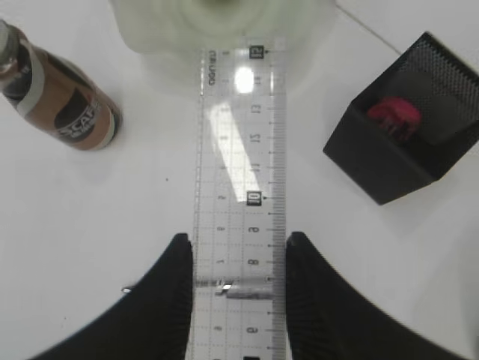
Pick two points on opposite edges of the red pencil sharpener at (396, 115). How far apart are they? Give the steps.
True size ≈ 3.9 cm
Edges: (379, 101), (414, 130)
Size in the image = √((414 − 379)² + (130 − 101)²) = 45 px
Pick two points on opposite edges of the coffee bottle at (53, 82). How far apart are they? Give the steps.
True size ≈ 5.6 cm
Edges: (28, 122), (68, 61)
Size in the image = √((68 − 28)² + (122 − 61)²) = 73 px
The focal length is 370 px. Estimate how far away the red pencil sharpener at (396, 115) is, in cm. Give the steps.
Distance = focal length × true size ÷ size in the image = 370 × 3.9 ÷ 45 = 32.1 cm
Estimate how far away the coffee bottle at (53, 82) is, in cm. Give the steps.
Distance = focal length × true size ÷ size in the image = 370 × 5.6 ÷ 73 = 28.4 cm
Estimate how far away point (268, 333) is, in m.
0.107
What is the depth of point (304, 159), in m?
0.343
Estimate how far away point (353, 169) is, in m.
0.313
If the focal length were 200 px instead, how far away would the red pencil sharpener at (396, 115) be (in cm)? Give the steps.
Distance = focal length × true size ÷ size in the image = 200 × 3.9 ÷ 45 = 17.3 cm
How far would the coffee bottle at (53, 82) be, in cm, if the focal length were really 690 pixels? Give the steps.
Distance = focal length × true size ÷ size in the image = 690 × 5.6 ÷ 73 = 52.9 cm
